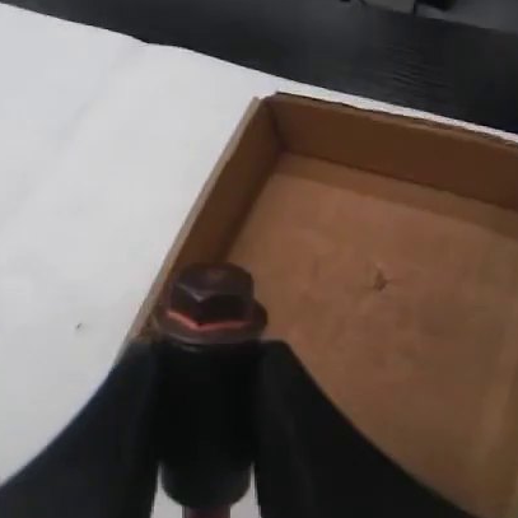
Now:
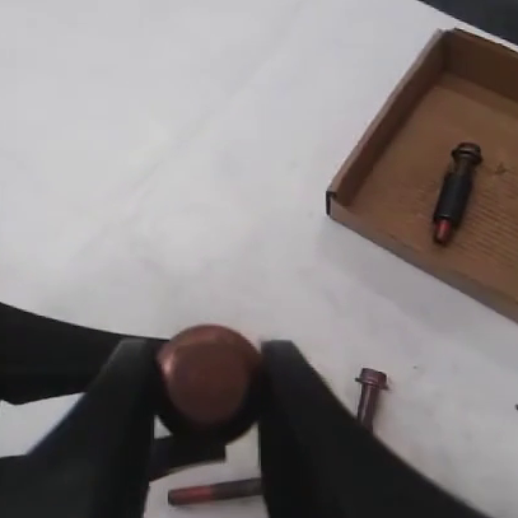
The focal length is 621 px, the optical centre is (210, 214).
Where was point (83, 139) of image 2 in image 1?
out of view
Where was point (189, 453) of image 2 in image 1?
moved
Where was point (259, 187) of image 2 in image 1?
[36, 368]
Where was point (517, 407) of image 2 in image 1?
out of view
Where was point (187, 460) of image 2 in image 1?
moved
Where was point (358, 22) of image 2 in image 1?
[165, 106]
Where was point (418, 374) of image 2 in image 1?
out of view
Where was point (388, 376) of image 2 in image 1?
out of view
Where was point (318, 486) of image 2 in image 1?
on the gripper
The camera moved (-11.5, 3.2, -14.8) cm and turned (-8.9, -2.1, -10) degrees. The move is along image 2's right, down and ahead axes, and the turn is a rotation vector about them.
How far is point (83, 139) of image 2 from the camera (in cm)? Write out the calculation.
Match in image 1: out of view, so can't triangulate
Depth by eye ≈ 49.5 cm
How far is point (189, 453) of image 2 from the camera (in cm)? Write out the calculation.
Match in image 1: it moved, so can't triangulate
Depth by eye ≈ 16.3 cm
